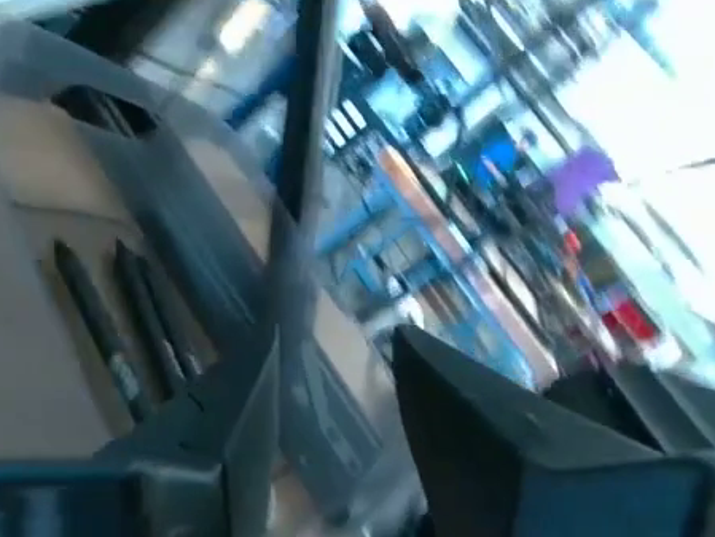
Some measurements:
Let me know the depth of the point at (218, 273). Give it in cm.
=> 26.6 centimeters.
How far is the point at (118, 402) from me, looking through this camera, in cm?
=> 19.2 centimeters.
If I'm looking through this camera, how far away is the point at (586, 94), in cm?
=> 259.0 centimeters.
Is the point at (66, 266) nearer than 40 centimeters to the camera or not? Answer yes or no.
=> Yes.
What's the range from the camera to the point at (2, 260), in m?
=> 0.146 meters.
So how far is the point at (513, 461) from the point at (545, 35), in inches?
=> 108.5 inches.
